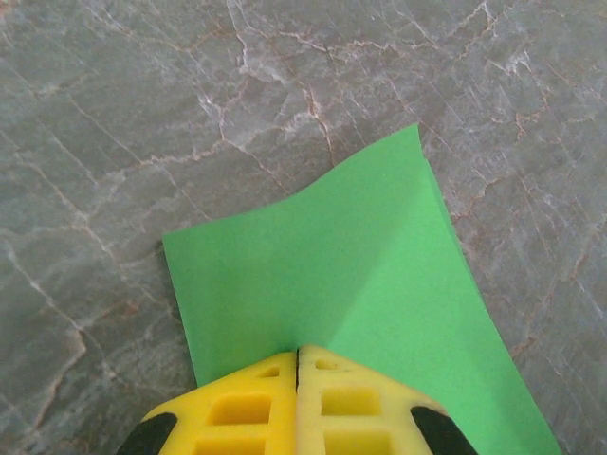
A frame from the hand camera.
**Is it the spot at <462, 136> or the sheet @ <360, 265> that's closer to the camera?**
sheet @ <360, 265>

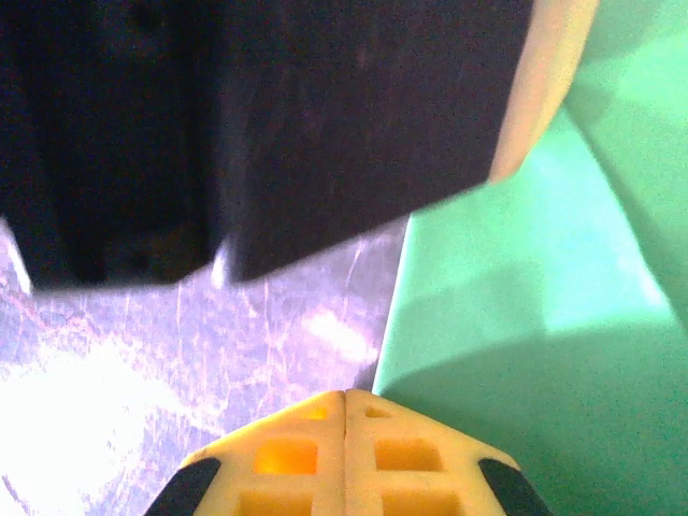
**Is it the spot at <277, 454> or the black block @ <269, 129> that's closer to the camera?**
black block @ <269, 129>

